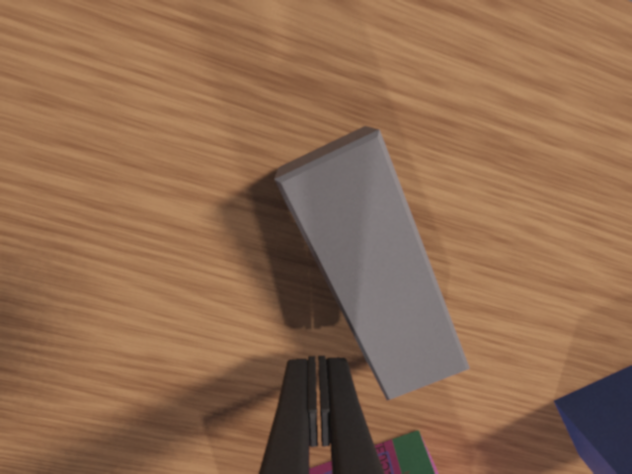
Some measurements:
Question: Looking at this photo, is the block located at 373,260 farther from the camera than pixel 12,451?
Answer: no

Question: Could you estimate how far pixel 417,123 is from the camera?
Answer: 9.0 cm

Question: Assess if pixel 502,352 is at a larger distance from the camera than pixel 170,25.
Answer: yes

Question: Based on this photo, what's the distance between pixel 455,204 and the block located at 373,260?
Answer: 3.4 cm

Question: Estimate the real-world distance between pixel 528,338 and pixel 12,451.
Answer: 18.1 cm

